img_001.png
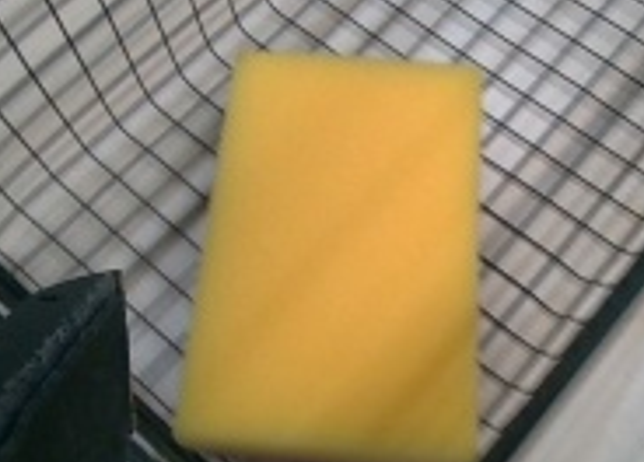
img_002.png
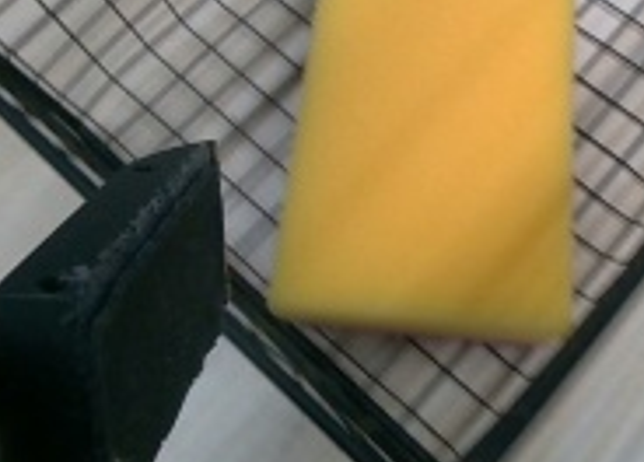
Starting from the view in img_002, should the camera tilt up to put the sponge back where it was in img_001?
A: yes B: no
A
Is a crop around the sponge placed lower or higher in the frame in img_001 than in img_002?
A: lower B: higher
A
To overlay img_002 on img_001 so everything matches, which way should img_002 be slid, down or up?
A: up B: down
B
